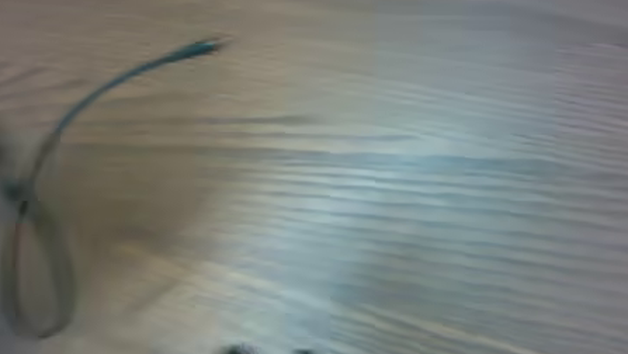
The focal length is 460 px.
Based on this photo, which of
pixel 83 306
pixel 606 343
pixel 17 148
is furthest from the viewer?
pixel 17 148

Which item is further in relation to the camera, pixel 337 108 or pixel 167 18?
pixel 167 18

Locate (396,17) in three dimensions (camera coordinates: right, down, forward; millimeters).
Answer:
(58, -112, 332)

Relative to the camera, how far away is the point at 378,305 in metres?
0.310

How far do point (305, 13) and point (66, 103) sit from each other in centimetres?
20.6

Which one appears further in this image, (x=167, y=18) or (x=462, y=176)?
(x=167, y=18)

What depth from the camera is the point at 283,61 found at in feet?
1.117

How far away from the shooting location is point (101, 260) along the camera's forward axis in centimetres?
34.2

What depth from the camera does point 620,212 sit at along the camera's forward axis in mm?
297

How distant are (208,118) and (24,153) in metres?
0.164

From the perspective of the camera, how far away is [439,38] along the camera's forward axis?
1.071 feet

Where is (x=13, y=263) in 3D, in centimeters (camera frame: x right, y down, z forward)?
(-24.8, 7.1, 35.3)

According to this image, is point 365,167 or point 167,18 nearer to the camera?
point 365,167

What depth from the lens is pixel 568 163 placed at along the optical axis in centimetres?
30.5

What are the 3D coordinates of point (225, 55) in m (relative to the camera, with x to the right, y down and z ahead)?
(-0.068, -0.092, 0.348)

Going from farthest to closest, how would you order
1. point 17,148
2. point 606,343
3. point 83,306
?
point 17,148
point 83,306
point 606,343

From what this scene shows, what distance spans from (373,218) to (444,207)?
48 millimetres

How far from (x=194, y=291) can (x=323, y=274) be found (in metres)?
0.097

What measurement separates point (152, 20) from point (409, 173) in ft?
0.763

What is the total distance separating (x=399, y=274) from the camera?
0.311 meters

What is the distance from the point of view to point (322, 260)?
31.9cm

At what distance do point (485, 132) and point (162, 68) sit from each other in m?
0.242

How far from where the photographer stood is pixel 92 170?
0.352 meters
